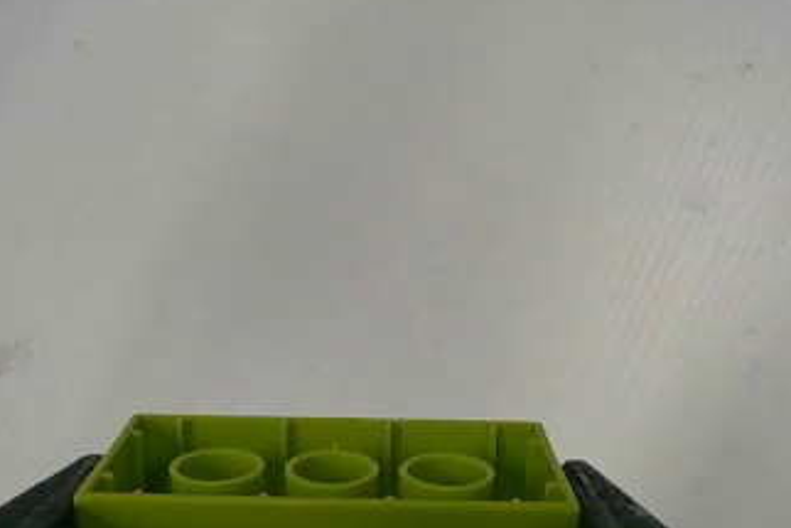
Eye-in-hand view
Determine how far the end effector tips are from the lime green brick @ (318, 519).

3.2 centimeters

